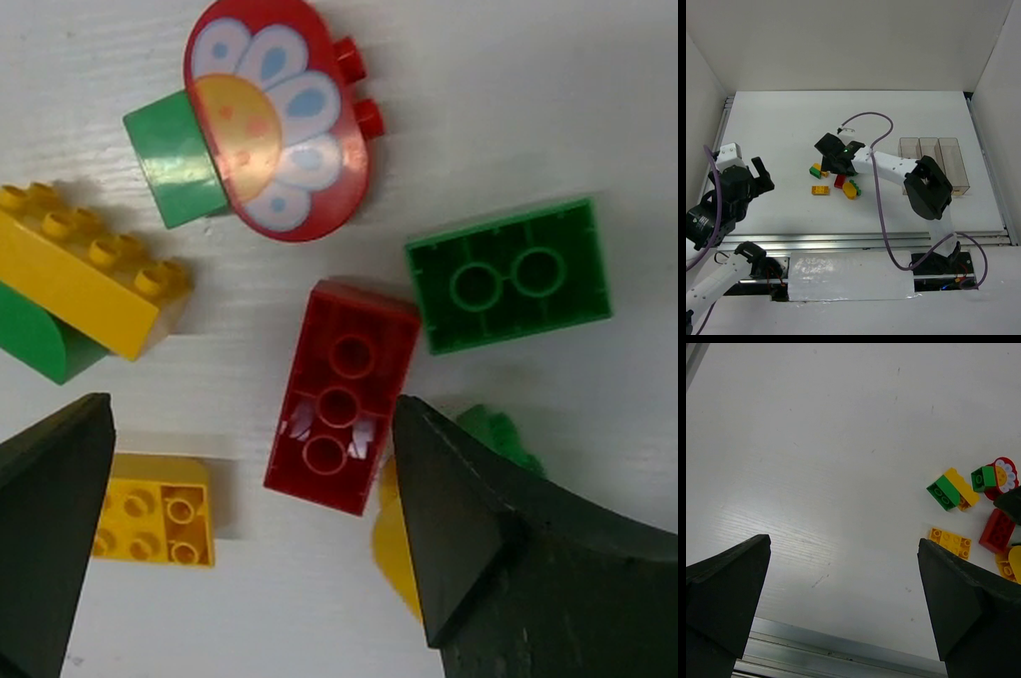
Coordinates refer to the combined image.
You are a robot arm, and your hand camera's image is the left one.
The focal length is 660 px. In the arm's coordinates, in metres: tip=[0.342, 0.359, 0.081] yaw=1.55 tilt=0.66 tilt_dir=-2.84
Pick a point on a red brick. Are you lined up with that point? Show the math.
Red brick: pixel (340, 395)
Spot straight below the gripper: (290, 362)
Offset right in the image ≈ 0.013 m
Offset up in the image ≈ -0.012 m
Image right, in the arm's axes = (cos(yaw), sin(yaw)) = (cos(1.55), sin(1.55)) = (0.021, 1.000)
Image up, in the arm's axes = (-sin(yaw), cos(yaw)) = (-1.000, 0.021)
Move = offset right · image right + offset up · image up = 0.013 · (0.021, 1.000) + (-0.012) · (-1.000, 0.021) = (0.012, 0.013) m
Target = tip + move = (0.342, 0.359) + (0.012, 0.013) = (0.354, 0.372) m
Length of the move = √(0.012² + 0.013²) = 0.018 m
Lined up (within 0.02 m)? 0.018 < 0.02, so yes
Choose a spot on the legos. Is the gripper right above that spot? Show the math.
Legos: pixel (69, 275)
Spot straight below the gripper: (290, 362)
Offset right in the image ≈ -0.063 m
Offset up in the image ≈ 0.024 m
Image right, in the arm's axes = (cos(yaw), sin(yaw)) = (cos(1.55), sin(1.55)) = (0.021, 1.000)
Image up, in the arm's axes = (-sin(yaw), cos(yaw)) = (-1.000, 0.021)
Move = offset right · image right + offset up · image up = -0.063 · (0.021, 1.000) + 0.024 · (-1.000, 0.021) = (-0.025, -0.062) m
Target = tip + move = (0.342, 0.359) + (-0.025, -0.062) = (0.317, 0.297) m
Length of the move = √((-0.025)² + (-0.062)²) = 0.067 m
Lined up (within 0.02 m)? 0.067 ≥ 0.02, so no
